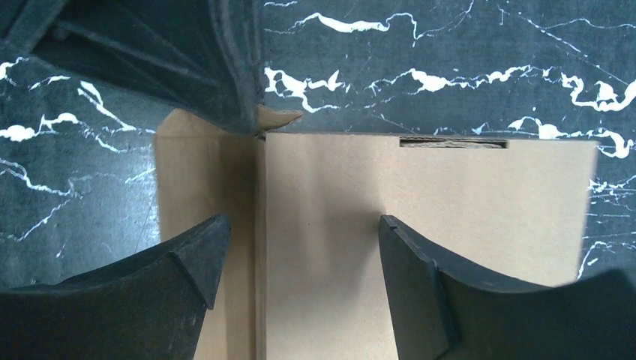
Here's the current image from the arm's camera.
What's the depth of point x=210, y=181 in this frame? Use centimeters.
~16.7 cm

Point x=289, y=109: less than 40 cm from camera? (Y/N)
Y

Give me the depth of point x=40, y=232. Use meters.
~0.191 m

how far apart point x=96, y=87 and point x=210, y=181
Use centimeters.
~9.5 cm

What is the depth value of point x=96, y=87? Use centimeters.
~18.8 cm

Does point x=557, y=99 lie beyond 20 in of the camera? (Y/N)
N

